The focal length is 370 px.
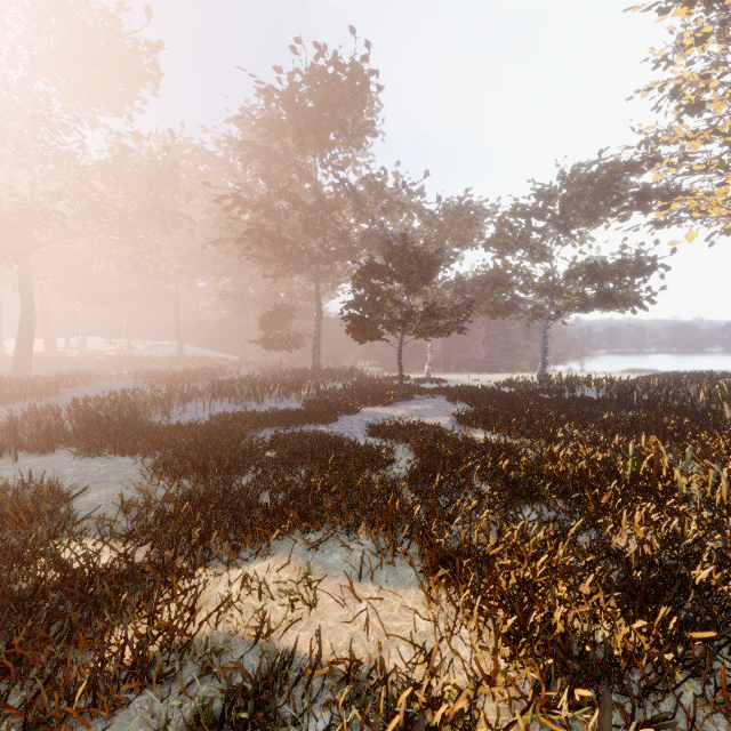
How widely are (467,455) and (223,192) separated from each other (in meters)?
55.7

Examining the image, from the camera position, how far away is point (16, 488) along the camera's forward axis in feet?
25.2

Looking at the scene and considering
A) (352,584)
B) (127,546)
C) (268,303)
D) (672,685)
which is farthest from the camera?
(268,303)

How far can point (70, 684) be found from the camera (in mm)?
3051

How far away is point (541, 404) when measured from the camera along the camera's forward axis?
16.6m

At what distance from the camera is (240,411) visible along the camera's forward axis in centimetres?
1622

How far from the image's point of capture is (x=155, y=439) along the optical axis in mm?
11914

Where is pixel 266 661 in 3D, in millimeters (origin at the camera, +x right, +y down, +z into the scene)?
(-975, 2925, 3607)

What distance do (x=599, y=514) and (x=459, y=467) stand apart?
2601 millimetres

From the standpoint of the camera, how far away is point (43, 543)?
547cm

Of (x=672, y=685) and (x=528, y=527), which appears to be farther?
(x=528, y=527)

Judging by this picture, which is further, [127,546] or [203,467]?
[203,467]

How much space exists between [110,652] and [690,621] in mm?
5960

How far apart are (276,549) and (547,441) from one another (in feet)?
28.6

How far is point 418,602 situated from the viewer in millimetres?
4391

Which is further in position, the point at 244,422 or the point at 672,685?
the point at 244,422

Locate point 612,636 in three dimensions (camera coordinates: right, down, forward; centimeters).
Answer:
(259, 285, 383)

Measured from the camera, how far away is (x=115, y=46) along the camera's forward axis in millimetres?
36000

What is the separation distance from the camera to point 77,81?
3712 cm

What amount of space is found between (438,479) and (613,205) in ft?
93.5

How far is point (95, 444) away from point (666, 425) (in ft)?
61.1

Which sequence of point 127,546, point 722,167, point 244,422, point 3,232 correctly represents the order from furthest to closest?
point 3,232 > point 722,167 > point 244,422 > point 127,546

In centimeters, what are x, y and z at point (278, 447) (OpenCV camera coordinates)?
(-255, 239, 1068)
